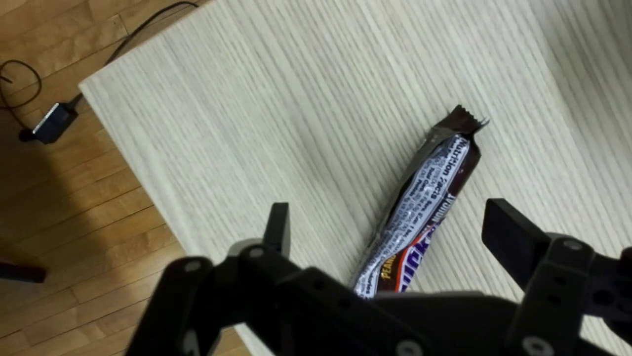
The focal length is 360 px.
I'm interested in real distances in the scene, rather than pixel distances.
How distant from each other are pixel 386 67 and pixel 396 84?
0.034ft

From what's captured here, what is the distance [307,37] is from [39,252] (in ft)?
3.496

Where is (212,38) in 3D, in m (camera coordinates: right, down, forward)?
(-0.058, -0.076, 0.198)

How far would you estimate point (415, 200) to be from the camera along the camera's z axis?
183 mm

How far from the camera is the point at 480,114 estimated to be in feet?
0.656

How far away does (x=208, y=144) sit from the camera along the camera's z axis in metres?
0.210

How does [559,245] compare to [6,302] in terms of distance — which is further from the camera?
[6,302]

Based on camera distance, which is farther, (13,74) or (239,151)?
(13,74)

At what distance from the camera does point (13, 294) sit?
96.2 centimetres

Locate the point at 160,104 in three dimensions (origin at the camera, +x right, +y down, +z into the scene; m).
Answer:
(-0.090, -0.042, 0.206)

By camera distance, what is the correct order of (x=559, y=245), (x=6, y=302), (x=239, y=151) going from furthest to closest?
(x=6, y=302) > (x=239, y=151) > (x=559, y=245)

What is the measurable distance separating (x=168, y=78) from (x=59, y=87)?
0.864 meters

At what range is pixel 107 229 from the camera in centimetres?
91.6

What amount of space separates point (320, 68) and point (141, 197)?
83.1 cm

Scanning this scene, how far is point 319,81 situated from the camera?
0.200m

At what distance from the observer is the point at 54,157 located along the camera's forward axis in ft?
2.923

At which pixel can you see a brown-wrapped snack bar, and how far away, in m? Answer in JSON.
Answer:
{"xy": [419, 207], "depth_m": 0.182}

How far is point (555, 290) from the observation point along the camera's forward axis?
90mm
